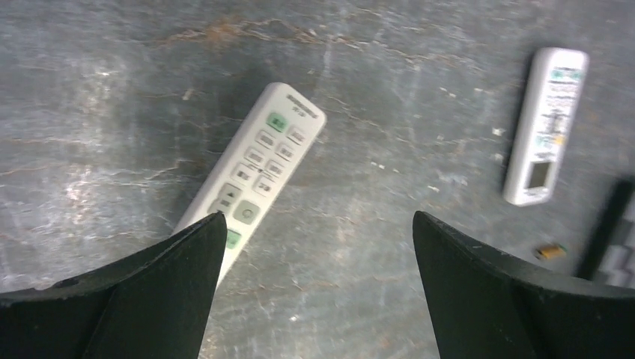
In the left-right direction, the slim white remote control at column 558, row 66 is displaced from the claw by 7.4 inches to the right.
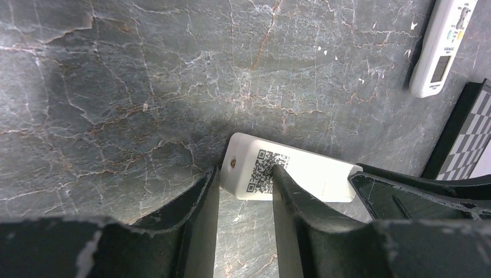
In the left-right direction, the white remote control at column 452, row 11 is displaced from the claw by 7.0 inches to the right.
